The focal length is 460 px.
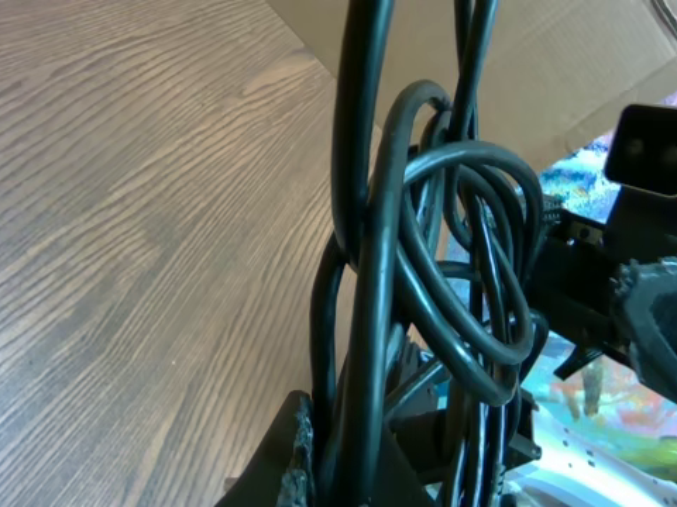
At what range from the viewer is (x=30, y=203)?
363mm

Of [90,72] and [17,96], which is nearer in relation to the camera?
[17,96]

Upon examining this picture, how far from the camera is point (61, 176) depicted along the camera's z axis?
1.281ft

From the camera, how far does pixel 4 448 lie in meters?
0.28

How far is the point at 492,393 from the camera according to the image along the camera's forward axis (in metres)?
0.10

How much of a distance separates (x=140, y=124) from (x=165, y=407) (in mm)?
289

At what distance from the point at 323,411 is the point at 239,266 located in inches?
16.07

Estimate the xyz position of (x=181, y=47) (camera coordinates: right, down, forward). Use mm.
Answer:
(-199, -261, 576)

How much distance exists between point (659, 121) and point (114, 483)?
15.65 inches

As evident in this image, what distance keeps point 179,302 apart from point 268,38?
1.655 feet

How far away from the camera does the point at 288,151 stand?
631mm

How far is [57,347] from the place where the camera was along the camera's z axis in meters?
0.33

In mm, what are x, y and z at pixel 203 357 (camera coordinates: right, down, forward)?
(-120, 92, 407)

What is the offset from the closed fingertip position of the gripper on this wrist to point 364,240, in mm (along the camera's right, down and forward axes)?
(5, -36, -17)

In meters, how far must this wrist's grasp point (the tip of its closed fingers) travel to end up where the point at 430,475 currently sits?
0.37

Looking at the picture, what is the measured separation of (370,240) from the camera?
0.08m

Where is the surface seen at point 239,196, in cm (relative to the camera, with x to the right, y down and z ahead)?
(-11.4, -6.6, 52.8)

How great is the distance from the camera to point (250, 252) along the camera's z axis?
50.0 cm

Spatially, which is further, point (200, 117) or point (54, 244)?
point (200, 117)

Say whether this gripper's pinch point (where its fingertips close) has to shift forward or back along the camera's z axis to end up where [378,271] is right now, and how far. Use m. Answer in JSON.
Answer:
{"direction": "back", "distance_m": 0.021}

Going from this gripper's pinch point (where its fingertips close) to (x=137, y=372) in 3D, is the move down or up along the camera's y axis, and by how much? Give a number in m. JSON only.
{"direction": "down", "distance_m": 0.061}

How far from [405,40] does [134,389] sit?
671mm

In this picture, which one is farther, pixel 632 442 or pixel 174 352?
pixel 632 442

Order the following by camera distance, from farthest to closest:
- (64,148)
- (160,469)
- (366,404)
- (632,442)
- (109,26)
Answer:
(632,442) → (109,26) → (64,148) → (160,469) → (366,404)

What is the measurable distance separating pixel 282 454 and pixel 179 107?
0.53 meters

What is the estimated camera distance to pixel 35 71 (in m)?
0.42

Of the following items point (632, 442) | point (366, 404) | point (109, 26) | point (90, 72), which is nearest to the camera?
point (366, 404)
